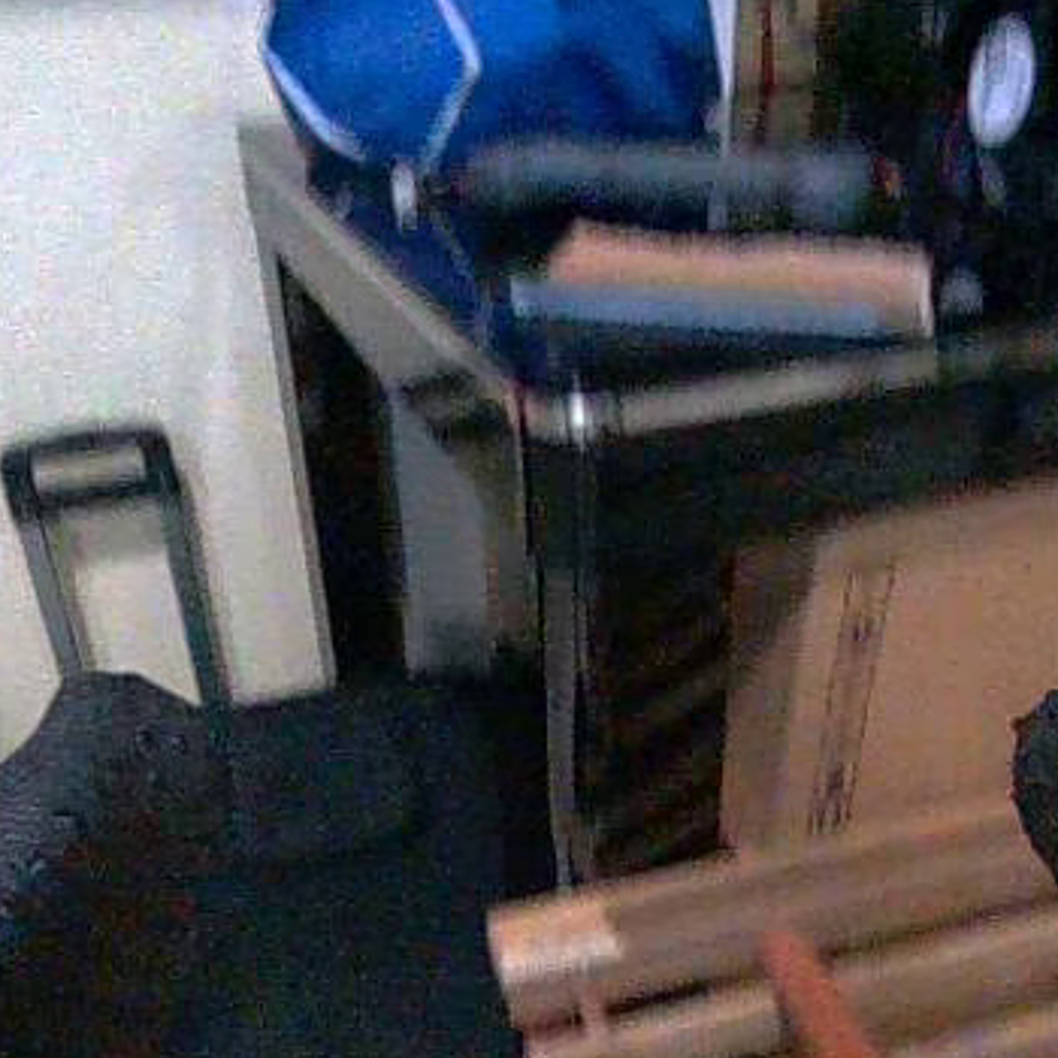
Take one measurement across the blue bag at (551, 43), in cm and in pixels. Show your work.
True span ≈ 27.5 cm
Endpoints: (267, 43), (714, 43)
Span in pixels = 714 - 267 = 447 px
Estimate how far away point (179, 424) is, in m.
1.06
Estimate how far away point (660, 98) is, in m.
0.75
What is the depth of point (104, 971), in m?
0.08
